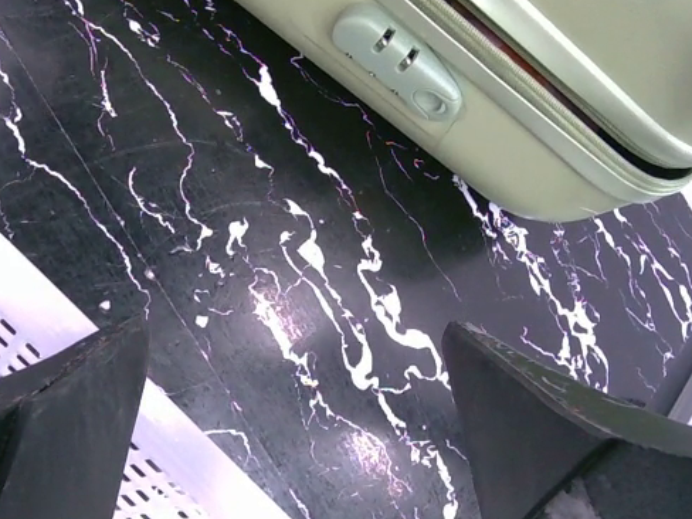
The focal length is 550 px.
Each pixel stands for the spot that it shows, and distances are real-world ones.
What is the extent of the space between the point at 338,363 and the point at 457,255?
0.127m

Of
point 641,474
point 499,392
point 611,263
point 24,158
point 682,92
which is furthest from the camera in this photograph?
point 611,263

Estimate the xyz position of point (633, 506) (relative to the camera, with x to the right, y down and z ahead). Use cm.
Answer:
(3.5, 3.0, 6.9)

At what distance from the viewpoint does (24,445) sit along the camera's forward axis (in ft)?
0.253

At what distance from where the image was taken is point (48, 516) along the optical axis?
0.281 ft

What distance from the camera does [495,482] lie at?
4.49 inches

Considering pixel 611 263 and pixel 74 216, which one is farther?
pixel 611 263

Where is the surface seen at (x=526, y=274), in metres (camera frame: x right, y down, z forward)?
(0.136, 0.011, 0.429)

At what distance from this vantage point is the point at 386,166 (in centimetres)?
38.1

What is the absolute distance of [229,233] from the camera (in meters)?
0.305

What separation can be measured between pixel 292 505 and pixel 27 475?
0.227m

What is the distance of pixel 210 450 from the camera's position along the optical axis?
0.170 m

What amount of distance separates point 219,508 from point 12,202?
177 millimetres

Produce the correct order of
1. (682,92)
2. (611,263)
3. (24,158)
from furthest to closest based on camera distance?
(611,263)
(682,92)
(24,158)

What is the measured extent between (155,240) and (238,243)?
4.7 cm

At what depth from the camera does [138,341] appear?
5.26 inches

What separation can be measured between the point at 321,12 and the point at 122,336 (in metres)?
0.234

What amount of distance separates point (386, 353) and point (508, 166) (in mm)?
135

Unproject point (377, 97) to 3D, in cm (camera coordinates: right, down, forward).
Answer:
(1.9, -9.6, 33.1)

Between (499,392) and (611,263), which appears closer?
(499,392)

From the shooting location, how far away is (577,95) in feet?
0.971

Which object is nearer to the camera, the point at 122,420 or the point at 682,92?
the point at 122,420

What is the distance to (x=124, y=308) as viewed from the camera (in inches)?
10.38
